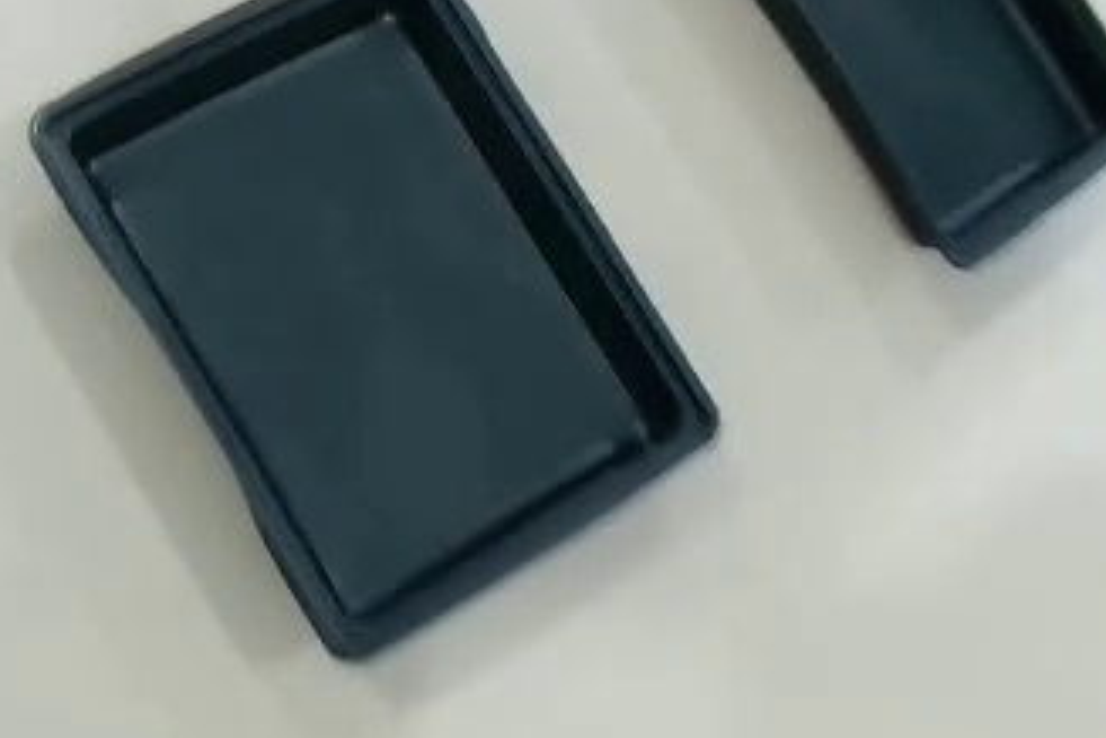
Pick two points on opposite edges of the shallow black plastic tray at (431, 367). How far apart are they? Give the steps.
Physical size ≈ 18.7 cm
Edge pixels: (219, 17), (534, 551)
Size in the image = sqrt((534 - 219)^2 + (551 - 17)^2) = 620 px
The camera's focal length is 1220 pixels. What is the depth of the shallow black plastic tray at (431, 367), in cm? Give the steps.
Distance from the camera = focal length * physical size / size in the image = 1220 * 18.7 / 620 = 36.8 cm
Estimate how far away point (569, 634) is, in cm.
38.2
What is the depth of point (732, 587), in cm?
39.3
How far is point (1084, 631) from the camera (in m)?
0.416
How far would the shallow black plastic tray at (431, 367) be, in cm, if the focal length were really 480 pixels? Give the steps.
Distance from the camera = focal length * physical size / size in the image = 480 * 18.7 / 620 = 14.5 cm
